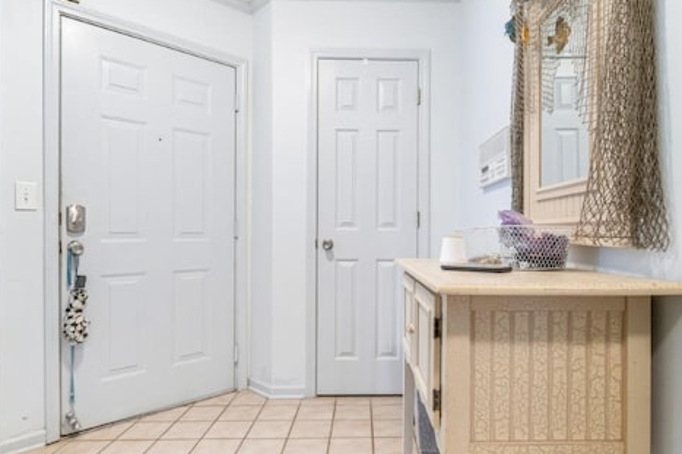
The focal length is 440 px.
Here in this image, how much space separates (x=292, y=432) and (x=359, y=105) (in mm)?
1848

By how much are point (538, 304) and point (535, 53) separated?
909 millimetres

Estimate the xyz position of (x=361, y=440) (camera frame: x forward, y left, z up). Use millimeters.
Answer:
(2062, -102, -1015)

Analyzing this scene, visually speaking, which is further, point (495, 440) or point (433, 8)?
point (433, 8)

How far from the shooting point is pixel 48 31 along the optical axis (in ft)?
7.03

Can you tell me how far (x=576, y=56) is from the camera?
1102 millimetres

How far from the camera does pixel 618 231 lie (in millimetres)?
853

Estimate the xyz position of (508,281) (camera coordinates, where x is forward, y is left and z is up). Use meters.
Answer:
(0.84, -0.33, -0.11)

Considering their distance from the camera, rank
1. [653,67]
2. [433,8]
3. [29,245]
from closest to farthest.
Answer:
[653,67] → [29,245] → [433,8]

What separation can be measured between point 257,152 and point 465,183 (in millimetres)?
1282

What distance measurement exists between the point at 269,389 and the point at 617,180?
230 cm

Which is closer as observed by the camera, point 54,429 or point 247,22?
point 54,429

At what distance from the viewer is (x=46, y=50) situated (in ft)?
7.01

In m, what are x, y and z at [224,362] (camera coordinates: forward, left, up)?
(2.71, 0.71, -0.83)

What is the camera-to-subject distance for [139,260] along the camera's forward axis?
241cm

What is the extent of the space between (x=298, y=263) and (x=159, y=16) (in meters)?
1.59

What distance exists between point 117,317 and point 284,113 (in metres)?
1.45

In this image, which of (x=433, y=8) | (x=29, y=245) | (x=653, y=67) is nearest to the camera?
(x=653, y=67)

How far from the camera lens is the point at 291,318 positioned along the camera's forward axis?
8.67 ft

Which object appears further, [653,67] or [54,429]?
[54,429]

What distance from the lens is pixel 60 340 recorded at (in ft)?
7.08

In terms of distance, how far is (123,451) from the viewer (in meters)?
2.02

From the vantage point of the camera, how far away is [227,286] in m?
2.71
